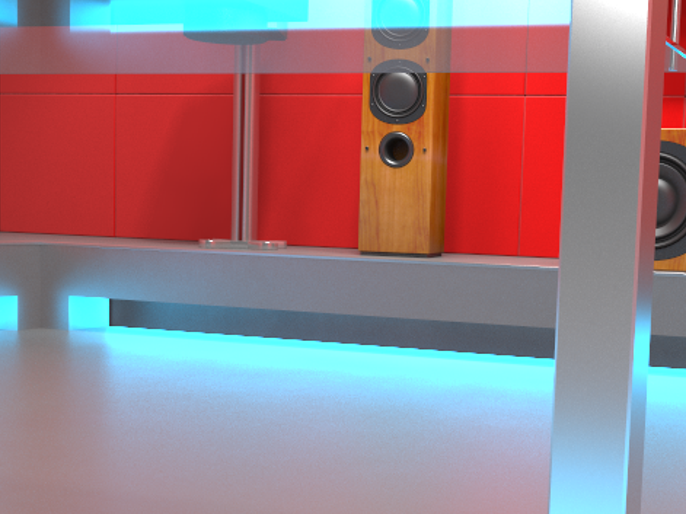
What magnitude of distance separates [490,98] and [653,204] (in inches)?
147

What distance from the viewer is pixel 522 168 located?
405 cm

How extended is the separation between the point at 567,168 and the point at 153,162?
4296 millimetres

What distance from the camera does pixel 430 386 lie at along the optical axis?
2.78 metres

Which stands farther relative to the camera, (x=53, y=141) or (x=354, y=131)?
(x=53, y=141)

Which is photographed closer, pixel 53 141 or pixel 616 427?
pixel 616 427

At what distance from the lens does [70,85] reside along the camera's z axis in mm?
4754

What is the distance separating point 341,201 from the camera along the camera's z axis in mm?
4312

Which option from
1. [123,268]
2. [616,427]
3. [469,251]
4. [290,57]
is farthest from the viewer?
[469,251]

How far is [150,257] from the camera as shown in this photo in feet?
12.1

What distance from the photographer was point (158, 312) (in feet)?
12.9

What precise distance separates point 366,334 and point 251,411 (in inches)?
50.5

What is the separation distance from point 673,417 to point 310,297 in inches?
51.0

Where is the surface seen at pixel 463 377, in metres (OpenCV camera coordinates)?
(0.28, 0.28, 2.95)

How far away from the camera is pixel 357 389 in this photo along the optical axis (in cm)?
271

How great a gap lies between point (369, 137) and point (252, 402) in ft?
4.39

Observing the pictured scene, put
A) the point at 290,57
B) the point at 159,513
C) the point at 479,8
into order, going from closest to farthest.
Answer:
the point at 479,8 < the point at 290,57 < the point at 159,513

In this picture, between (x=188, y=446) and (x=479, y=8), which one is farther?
(x=188, y=446)

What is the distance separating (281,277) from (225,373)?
643 mm

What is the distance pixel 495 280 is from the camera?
326cm

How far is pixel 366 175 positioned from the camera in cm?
365

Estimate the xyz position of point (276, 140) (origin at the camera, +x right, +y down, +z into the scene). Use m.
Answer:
(-0.22, -0.39, 4.41)

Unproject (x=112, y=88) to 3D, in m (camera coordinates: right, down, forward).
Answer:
(-0.80, -0.59, 4.68)
